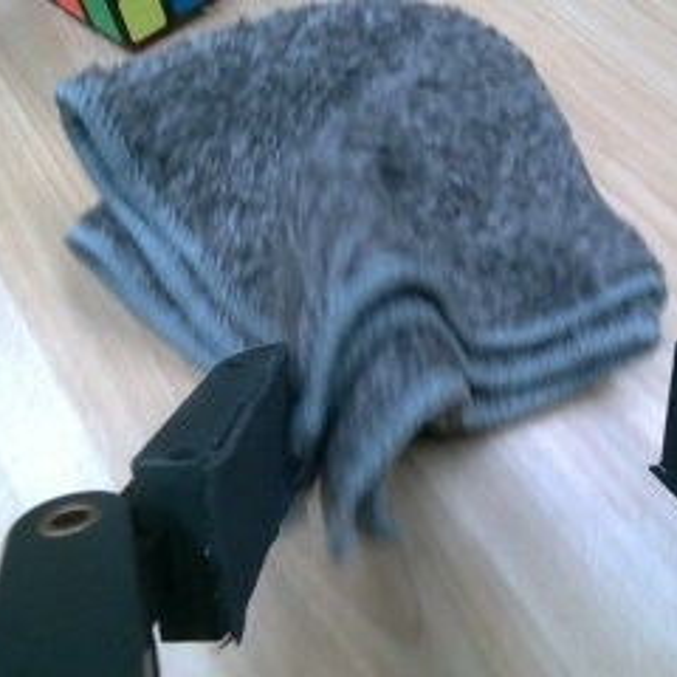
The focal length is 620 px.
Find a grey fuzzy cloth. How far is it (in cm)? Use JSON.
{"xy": [464, 232], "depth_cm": 16.1}
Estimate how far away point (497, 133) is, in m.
0.175
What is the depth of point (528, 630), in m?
0.135
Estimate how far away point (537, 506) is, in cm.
14.8
